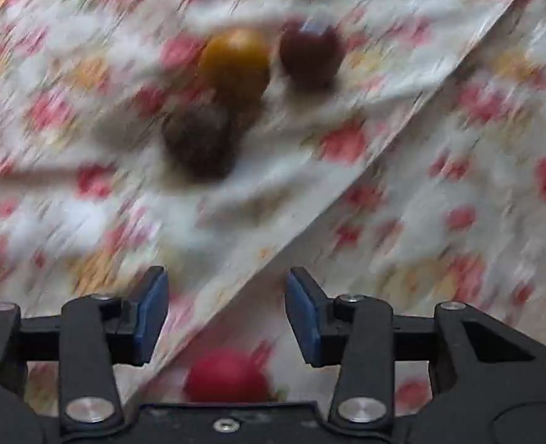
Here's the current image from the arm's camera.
[request] Need depth of the red fruit at (225, 374) from the camera. Give it in centimeters. Round it.
[reply] 17 centimetres
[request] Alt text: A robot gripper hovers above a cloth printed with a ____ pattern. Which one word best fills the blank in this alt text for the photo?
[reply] Floral
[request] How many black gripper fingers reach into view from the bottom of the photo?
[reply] Two fingers
[request] Find the depth of pixel (137, 130). Give it in centimeters. Round it.
[reply] 24 centimetres
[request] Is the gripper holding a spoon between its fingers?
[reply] No, it isn't holding one.
